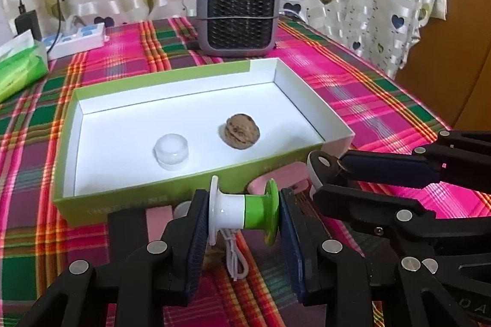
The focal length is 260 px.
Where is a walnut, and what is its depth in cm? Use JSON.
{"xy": [241, 131], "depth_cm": 22.7}
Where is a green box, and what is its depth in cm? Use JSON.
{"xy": [122, 202], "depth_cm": 15.8}
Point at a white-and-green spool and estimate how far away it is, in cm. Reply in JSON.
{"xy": [243, 211], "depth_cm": 11.4}
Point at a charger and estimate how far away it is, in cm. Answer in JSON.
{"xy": [29, 22], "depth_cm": 32.5}
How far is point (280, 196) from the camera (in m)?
0.11
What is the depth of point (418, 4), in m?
0.69
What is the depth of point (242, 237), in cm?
17.4
